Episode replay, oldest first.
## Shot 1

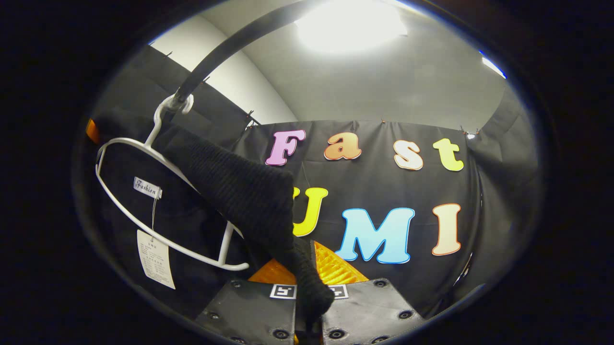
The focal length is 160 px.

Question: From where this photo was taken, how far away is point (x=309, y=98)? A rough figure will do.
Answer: 87 inches.

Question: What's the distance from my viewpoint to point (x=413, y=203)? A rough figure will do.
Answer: 23 inches.

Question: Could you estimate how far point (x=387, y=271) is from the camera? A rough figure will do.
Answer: 18 inches.

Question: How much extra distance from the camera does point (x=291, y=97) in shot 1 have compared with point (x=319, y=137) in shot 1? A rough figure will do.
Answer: 49 inches.

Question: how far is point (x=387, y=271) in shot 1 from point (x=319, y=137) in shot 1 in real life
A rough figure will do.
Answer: 38 inches.

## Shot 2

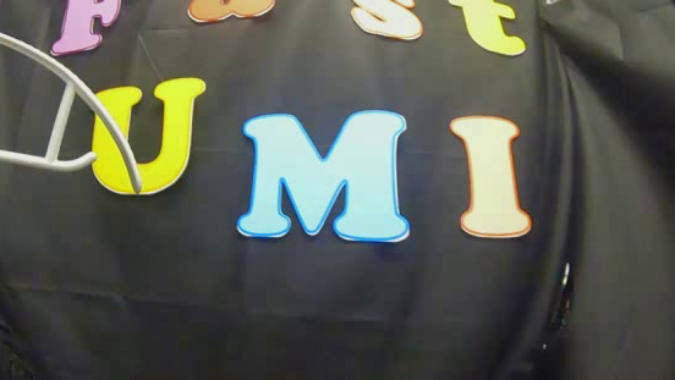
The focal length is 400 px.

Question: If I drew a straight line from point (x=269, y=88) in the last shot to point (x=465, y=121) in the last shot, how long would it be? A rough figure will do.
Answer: 17 inches.

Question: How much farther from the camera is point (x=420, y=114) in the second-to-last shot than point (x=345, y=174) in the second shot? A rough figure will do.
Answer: 39 inches.

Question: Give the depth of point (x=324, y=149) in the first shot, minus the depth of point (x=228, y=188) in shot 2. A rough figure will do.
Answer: 6 inches.

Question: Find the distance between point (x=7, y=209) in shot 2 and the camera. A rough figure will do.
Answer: 29 inches.

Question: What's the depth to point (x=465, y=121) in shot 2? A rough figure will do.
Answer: 33 inches.

